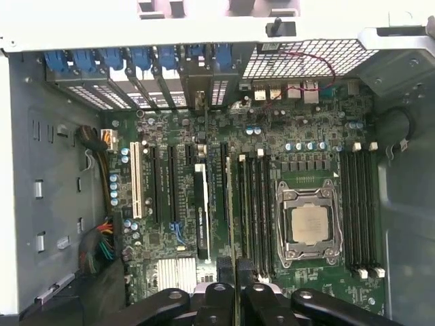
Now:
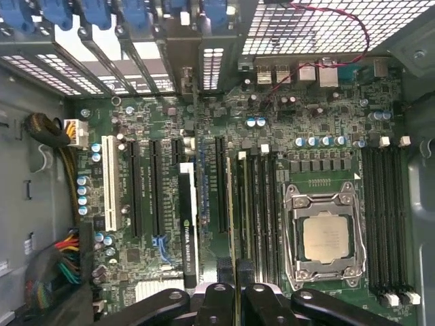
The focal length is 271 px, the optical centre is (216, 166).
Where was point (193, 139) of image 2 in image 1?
[205, 146]
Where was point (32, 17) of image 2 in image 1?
[95, 62]
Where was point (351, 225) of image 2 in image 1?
[331, 214]
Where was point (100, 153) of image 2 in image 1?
[128, 156]
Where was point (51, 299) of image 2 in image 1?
[98, 267]
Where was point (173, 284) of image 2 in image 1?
[187, 262]
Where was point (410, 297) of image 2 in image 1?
[378, 271]
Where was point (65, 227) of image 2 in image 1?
[101, 215]
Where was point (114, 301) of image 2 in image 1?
[138, 275]
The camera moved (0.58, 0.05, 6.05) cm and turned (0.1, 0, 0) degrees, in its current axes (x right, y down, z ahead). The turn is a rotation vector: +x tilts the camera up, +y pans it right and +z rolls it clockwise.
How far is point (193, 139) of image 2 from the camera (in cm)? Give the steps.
Same point in image 1: (205, 146)
Lens distortion: small
Without the rotation = (205, 146) rotated by (-0.1, 0, 0) degrees = (205, 146)
Shift in x = 205 - 193 = 12 px
Pixels from centre = 205 - 216 = -11 px
Depth = (focal length * move right - pixels from centre * move ahead) / shift = (271 * 0.58 - (-11) * 6.05) / 12 = (157.18 - (-66.55)) / 12 = 223.73 / 12 = 18.6 cm
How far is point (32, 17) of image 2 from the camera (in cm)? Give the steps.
Same point in image 1: (95, 62)
Lens distortion: small
Without the rotation = (95, 62) rotated by (-0.1, 0, 0) degrees = (95, 63)
Shift in x = 95 - 32 = 63 px
Pixels from centre = 95 - 216 = -121 px
Depth = (focal length * move right - pixels from centre * move ahead) / shift = (271 * 0.58 - (-121) * 6.05) / 63 = (157.18 - (-732.05)) / 63 = 889.23 / 63 = 14.1 cm
